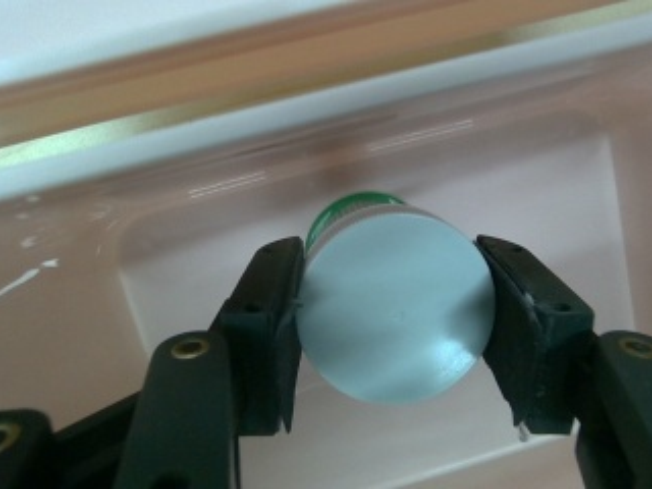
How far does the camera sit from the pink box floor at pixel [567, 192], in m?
0.18

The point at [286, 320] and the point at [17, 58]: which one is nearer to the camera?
point at [286, 320]

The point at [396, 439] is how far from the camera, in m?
0.19

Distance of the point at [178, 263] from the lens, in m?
0.17

